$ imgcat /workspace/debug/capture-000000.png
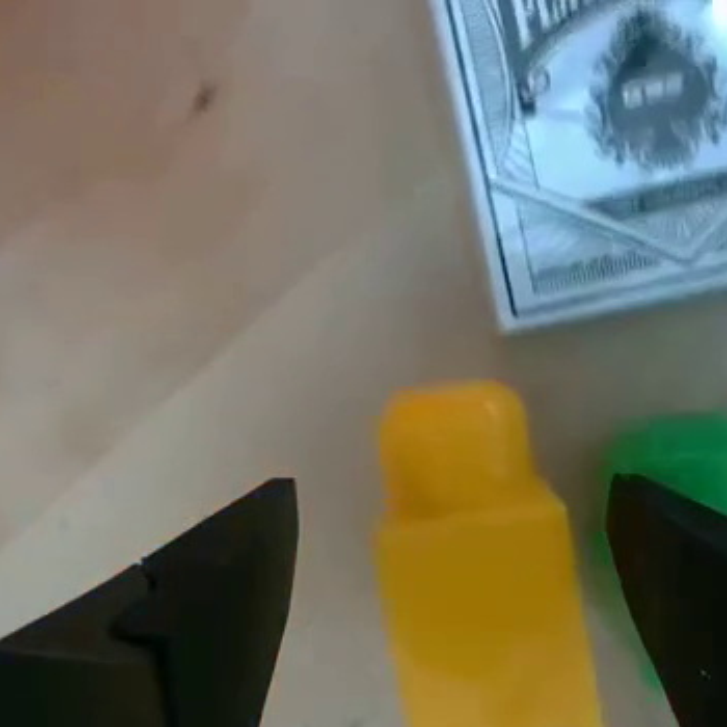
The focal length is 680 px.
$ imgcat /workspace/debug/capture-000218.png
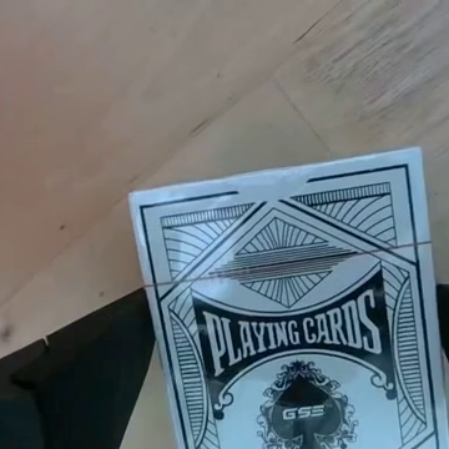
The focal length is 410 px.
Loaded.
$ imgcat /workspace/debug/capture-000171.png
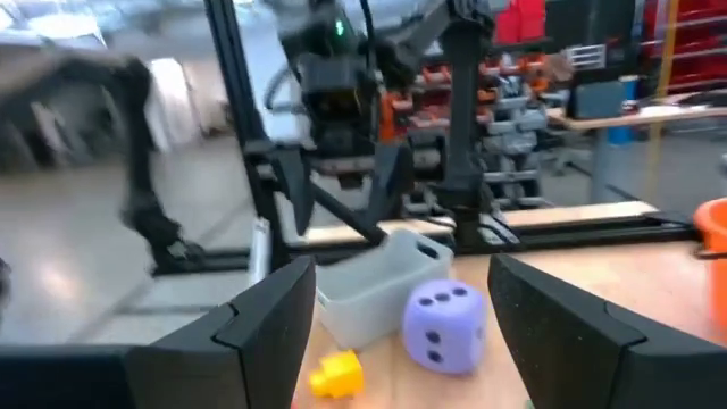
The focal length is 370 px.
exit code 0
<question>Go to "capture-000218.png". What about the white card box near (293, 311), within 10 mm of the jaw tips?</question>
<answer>no</answer>
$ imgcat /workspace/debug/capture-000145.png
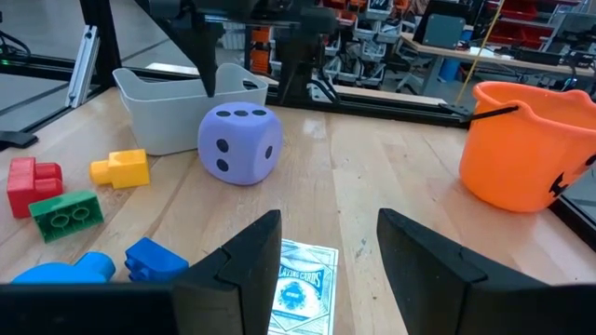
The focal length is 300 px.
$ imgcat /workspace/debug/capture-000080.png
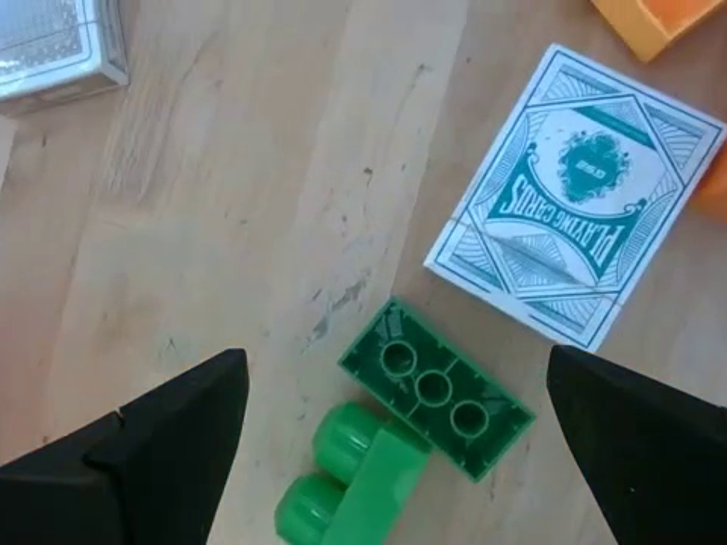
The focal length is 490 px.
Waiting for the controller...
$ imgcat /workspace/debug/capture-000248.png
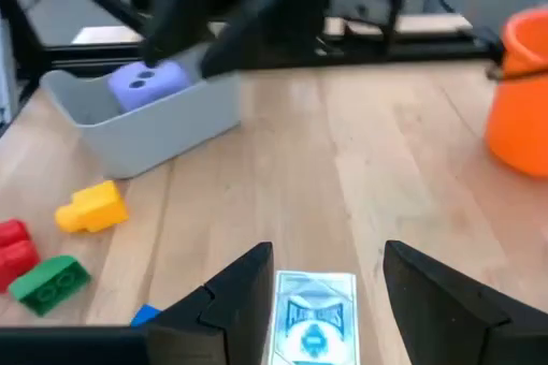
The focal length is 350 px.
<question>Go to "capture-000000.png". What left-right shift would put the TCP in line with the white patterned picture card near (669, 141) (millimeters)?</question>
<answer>right: 36</answer>
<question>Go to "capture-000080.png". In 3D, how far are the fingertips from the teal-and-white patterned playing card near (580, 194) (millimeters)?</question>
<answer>102</answer>
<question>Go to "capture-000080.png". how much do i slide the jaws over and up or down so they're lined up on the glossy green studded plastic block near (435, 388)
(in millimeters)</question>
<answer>right: 20 / down: 41</answer>
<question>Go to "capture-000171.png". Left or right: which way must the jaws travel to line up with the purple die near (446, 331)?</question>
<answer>right</answer>
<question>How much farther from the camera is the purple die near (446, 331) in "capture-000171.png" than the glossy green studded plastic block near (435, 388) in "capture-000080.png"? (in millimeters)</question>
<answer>219</answer>
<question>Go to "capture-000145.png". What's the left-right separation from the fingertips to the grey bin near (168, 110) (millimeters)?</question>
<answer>left: 173</answer>
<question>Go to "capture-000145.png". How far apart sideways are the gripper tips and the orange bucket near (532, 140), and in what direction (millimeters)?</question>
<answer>right: 241</answer>
